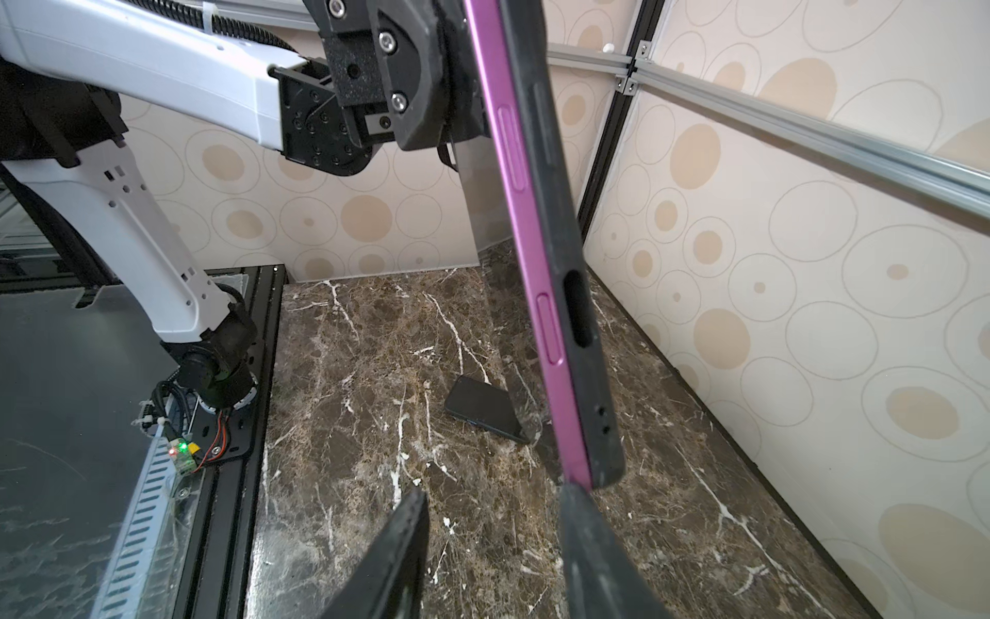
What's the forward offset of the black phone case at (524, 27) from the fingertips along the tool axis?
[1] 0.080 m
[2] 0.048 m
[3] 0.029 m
3

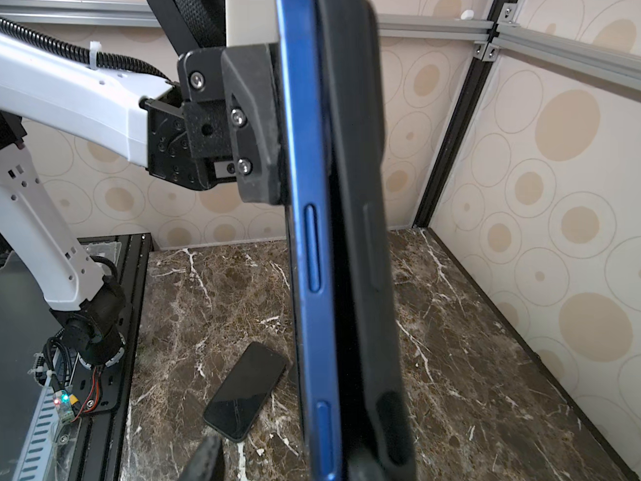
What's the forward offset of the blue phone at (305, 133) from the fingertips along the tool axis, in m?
0.009 m

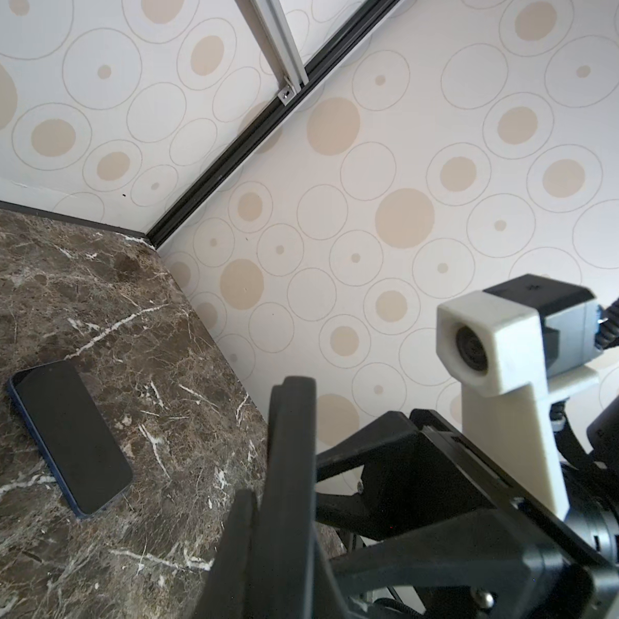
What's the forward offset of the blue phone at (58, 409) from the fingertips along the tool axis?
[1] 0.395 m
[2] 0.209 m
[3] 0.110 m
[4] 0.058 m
2

